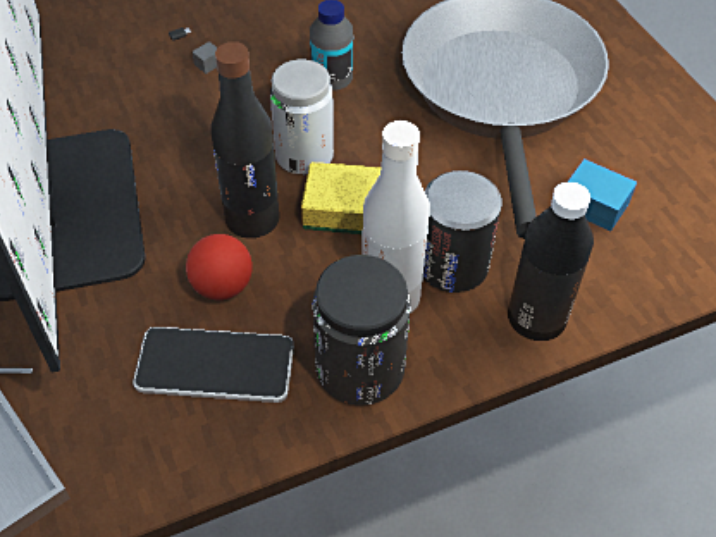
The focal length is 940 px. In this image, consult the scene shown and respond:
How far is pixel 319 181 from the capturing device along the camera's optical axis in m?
1.01

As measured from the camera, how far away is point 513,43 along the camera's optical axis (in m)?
1.19

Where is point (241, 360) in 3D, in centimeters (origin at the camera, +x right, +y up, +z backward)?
(-11.2, -8.9, -90.6)

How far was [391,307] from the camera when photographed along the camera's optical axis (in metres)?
0.80

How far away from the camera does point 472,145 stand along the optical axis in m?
1.09

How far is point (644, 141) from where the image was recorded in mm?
1096

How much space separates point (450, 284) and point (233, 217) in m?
0.24

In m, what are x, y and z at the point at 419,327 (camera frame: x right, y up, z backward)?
(0.060, -0.059, -0.941)

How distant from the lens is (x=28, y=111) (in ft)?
2.96

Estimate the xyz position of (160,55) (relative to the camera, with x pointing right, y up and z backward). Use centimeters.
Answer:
(-25.1, 27.1, -118.3)

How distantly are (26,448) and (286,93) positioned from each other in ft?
1.42

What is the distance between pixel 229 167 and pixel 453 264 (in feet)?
0.78

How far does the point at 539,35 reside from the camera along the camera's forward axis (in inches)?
47.02

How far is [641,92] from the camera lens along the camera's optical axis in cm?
114.5

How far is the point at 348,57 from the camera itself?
1116 millimetres
